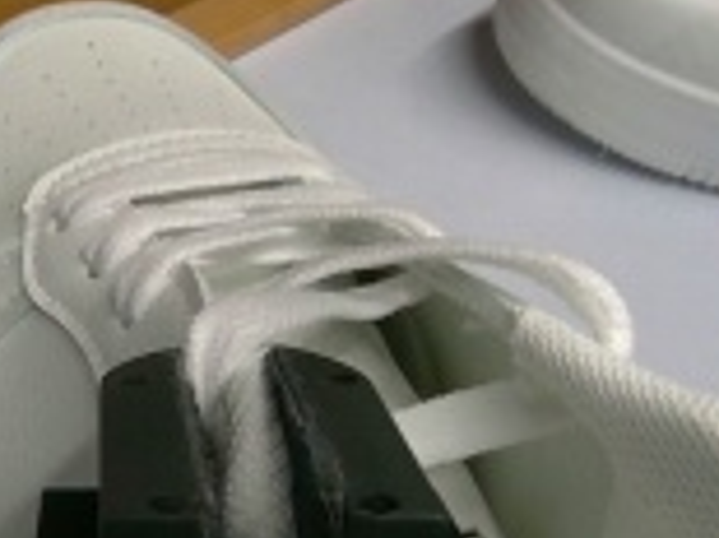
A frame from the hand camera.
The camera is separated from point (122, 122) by 18.7 cm.
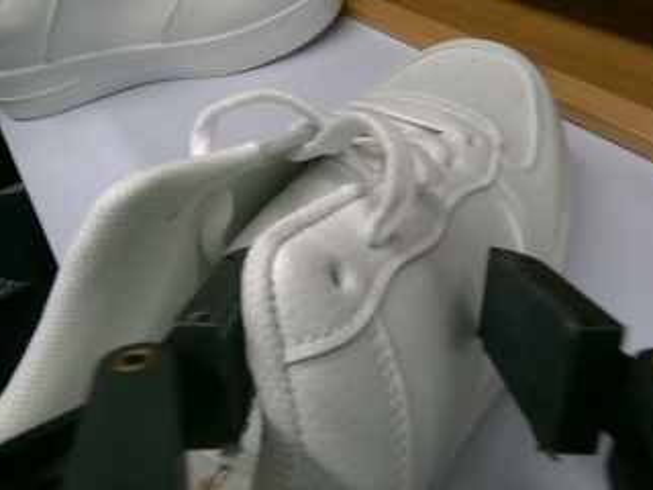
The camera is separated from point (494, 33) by 28.0 cm.
